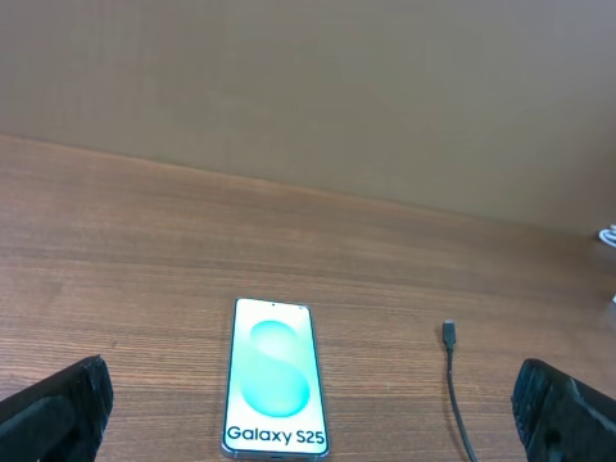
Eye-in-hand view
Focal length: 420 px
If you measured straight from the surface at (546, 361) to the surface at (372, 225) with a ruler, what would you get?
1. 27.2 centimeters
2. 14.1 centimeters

1. 27.2 centimeters

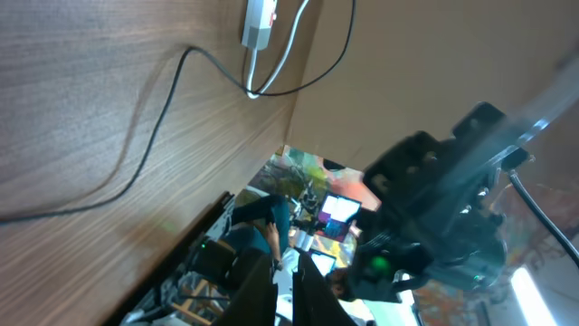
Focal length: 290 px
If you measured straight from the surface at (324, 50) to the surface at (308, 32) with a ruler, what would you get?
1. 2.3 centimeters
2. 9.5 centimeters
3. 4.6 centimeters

2. 9.5 centimeters

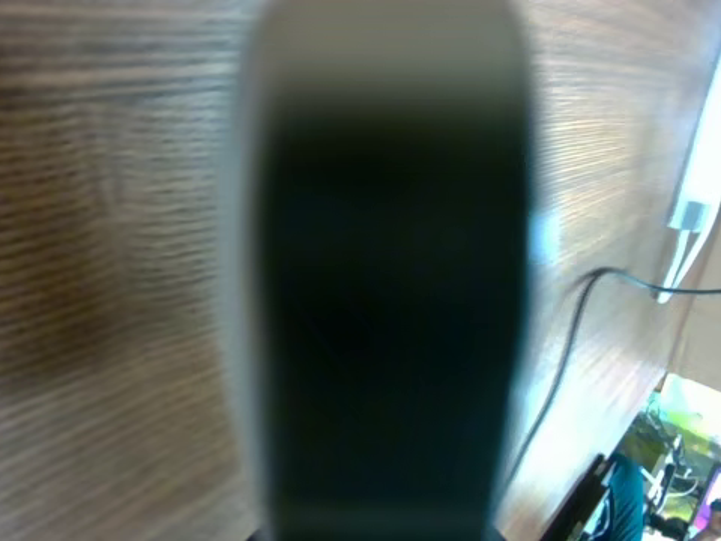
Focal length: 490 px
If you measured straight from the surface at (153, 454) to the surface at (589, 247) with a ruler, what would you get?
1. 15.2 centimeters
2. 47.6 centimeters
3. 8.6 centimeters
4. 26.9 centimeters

4. 26.9 centimeters

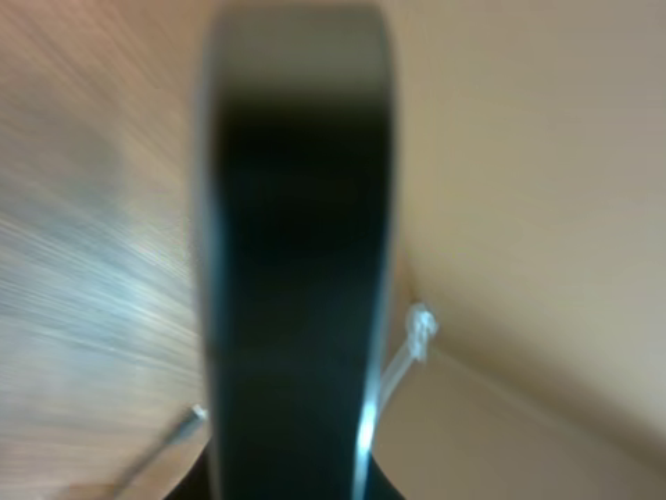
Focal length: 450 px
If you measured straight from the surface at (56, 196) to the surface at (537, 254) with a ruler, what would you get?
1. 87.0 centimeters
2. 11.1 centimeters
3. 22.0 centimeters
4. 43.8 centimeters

4. 43.8 centimeters

